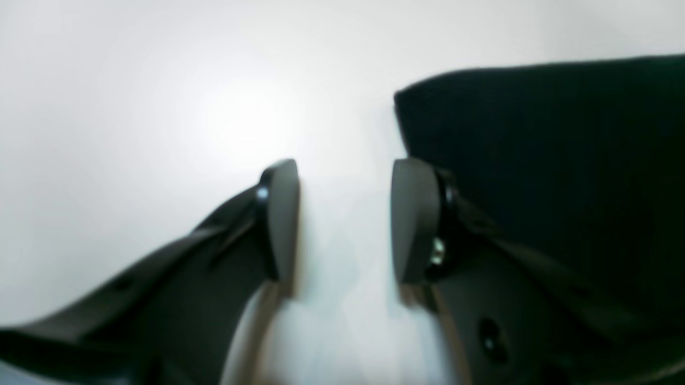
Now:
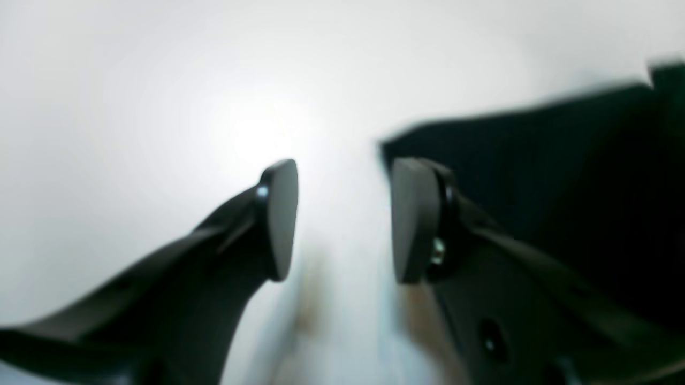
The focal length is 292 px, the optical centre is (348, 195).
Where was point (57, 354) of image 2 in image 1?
on the gripper
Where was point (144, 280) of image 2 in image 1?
on the gripper
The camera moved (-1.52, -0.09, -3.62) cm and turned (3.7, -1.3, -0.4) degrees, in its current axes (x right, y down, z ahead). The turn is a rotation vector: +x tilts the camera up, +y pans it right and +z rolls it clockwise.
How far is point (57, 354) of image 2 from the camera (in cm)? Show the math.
Same point in image 1: it moves with the camera, so can't triangulate
Depth by eye ≈ 4.0 cm
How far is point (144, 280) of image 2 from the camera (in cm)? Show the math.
Same point in image 1: it moves with the camera, so can't triangulate
Depth by eye ≈ 5.6 cm
